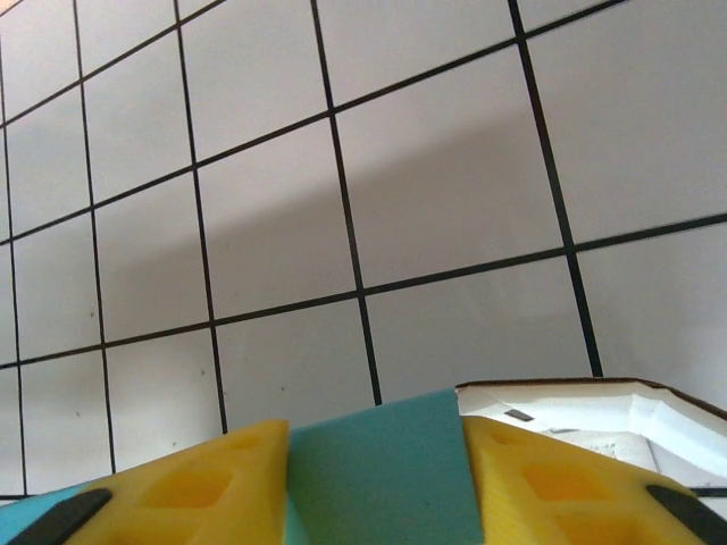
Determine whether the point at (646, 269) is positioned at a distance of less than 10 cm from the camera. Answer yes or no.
No.
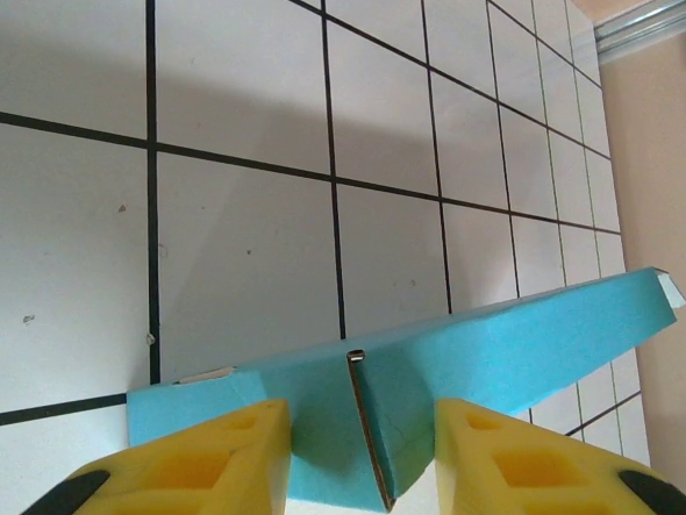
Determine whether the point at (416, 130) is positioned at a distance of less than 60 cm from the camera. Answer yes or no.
Yes.
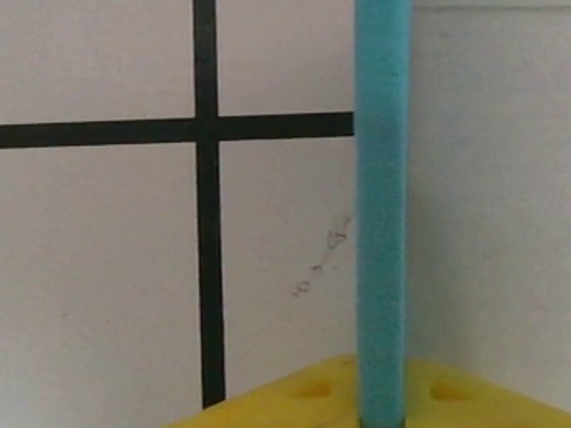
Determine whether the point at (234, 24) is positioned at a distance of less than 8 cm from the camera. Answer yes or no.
No.
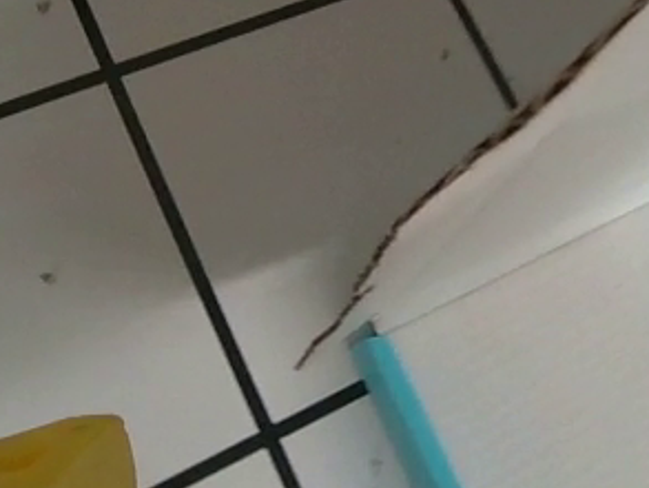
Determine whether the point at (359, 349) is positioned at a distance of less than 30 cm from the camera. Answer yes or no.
Yes.
